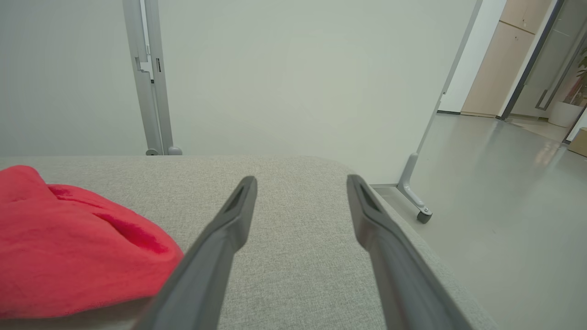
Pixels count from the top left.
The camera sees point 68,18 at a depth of 46.0 centimetres.
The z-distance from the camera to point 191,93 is 61.4 centimetres.
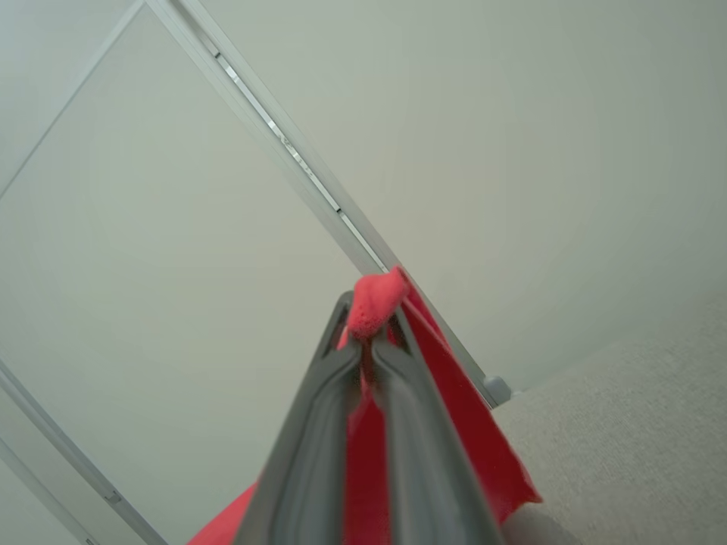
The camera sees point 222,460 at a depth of 83.8 centimetres.
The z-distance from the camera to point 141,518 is 93.2 centimetres.
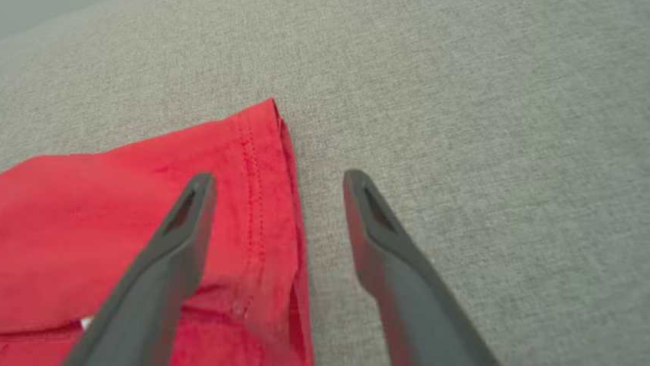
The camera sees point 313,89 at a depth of 19.0 centimetres.
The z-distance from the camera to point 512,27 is 19.5 centimetres.
